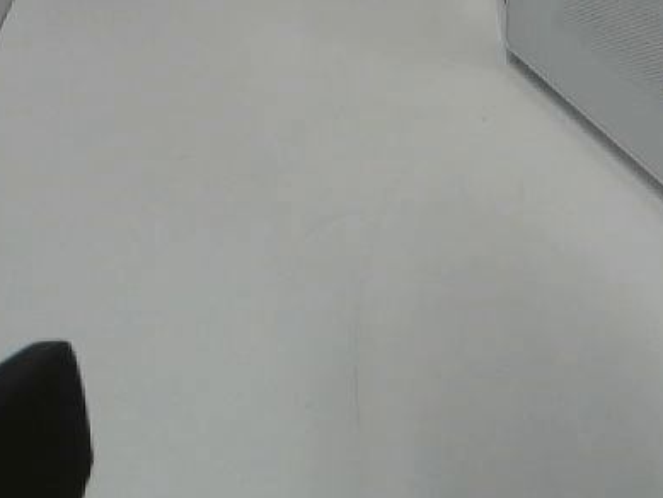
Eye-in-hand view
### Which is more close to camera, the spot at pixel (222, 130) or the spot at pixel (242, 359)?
spot at pixel (242, 359)

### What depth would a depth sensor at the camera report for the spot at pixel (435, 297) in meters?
0.431

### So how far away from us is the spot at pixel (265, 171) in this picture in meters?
0.497

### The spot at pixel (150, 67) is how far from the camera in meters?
0.564

